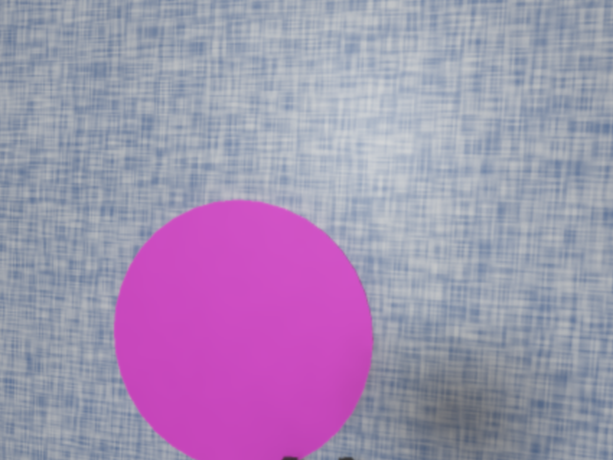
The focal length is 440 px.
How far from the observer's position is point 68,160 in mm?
189

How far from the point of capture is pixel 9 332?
19.2 centimetres

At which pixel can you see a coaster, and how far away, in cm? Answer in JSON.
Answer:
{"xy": [243, 335], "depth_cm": 16.4}

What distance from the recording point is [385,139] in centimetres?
16.0

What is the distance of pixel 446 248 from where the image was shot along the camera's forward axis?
153 mm

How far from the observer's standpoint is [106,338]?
0.594 feet

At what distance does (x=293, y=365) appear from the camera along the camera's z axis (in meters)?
0.159

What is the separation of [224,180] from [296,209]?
0.031m

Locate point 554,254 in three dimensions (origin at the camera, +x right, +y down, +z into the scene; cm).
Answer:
(8.5, 0.8, 14.5)

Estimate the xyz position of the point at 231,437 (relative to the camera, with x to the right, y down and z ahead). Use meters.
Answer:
(-0.028, 0.079, 0.163)

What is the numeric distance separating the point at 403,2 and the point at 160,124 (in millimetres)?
102

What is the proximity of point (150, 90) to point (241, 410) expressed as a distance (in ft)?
0.428

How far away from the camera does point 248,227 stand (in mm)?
165

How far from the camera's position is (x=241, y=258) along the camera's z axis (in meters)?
0.165
